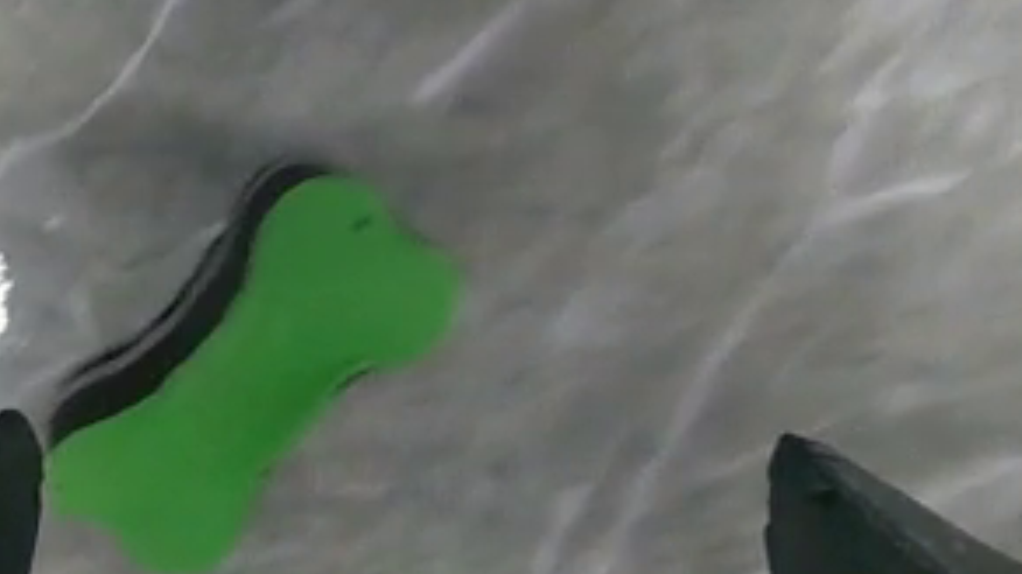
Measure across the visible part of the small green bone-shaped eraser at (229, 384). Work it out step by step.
Physical size ~ 7.1 cm
Edge pixels: (100, 524), (390, 211)
Size in the image = sqrt((390 - 100)**2 + (524 - 211)**2) = 427 px
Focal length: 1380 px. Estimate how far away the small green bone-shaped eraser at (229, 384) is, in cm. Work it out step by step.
Distance from the camera = focal length * physical size / size in the image = 1380 * 7.1 / 427 = 22.9 cm
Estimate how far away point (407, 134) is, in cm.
24.1
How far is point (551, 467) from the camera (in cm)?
27.0
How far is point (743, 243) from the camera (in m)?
0.263
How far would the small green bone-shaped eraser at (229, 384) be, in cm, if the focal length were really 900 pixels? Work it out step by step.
Distance from the camera = focal length * physical size / size in the image = 900 * 7.1 / 427 = 15.0 cm
